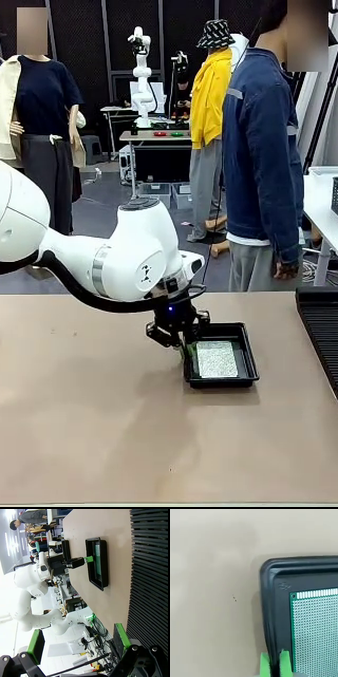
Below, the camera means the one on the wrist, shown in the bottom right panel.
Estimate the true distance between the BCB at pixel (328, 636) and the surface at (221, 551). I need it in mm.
119
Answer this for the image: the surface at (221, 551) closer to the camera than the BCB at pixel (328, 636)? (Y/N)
Y
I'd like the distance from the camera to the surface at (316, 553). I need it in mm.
152
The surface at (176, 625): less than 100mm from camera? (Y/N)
N
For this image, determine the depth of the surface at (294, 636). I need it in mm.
157
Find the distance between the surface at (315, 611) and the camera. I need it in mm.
157
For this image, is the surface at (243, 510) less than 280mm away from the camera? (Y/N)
Y
